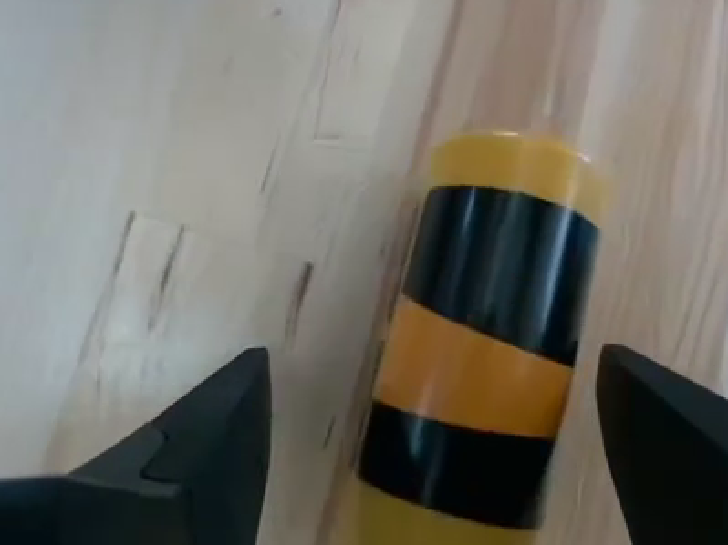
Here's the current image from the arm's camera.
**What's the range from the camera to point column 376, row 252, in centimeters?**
I'd estimate 12 centimeters.

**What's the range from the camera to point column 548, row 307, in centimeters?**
I'd estimate 10 centimeters.

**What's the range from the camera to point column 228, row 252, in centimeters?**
I'd estimate 12 centimeters.

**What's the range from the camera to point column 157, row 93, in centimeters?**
I'd estimate 12 centimeters.

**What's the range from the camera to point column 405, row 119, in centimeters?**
I'd estimate 13 centimeters.

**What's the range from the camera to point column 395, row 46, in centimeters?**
I'd estimate 13 centimeters.

